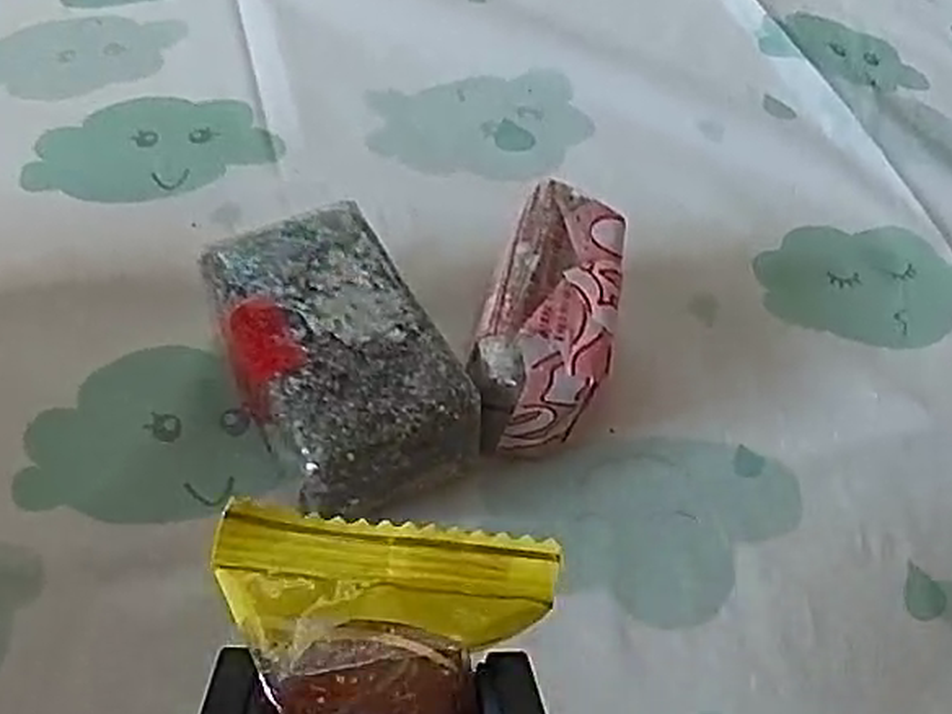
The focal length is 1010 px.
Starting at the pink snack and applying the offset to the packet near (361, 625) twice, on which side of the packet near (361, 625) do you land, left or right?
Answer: left
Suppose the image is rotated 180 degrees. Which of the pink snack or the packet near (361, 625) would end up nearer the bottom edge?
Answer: the pink snack
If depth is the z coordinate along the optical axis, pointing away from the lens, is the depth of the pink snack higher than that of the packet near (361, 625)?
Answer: yes
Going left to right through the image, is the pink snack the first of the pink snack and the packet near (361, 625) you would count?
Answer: no
